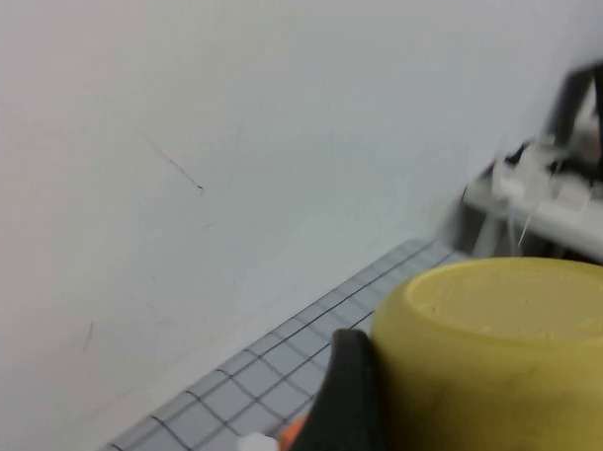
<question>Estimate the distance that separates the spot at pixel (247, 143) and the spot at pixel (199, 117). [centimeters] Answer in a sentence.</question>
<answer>distance from the spot at pixel (247, 143) to the spot at pixel (199, 117) is roughly 7.3 centimeters</answer>
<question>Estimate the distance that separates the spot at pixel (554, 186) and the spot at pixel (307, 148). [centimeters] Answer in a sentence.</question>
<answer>distance from the spot at pixel (554, 186) to the spot at pixel (307, 148) is roughly 80.3 centimeters</answer>
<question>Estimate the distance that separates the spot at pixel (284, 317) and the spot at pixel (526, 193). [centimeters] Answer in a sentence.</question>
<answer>distance from the spot at pixel (284, 317) to the spot at pixel (526, 193) is roughly 66.3 centimeters</answer>
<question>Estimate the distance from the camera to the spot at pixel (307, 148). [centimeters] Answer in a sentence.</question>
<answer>The depth of the spot at pixel (307, 148) is 65.4 centimeters.</answer>
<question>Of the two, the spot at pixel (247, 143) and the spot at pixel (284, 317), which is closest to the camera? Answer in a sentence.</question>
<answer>Of the two, the spot at pixel (247, 143) and the spot at pixel (284, 317), the one nearest the camera is the spot at pixel (247, 143).</answer>
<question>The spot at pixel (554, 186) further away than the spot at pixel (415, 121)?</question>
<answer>Yes</answer>
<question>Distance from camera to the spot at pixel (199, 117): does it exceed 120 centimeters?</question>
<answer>No</answer>
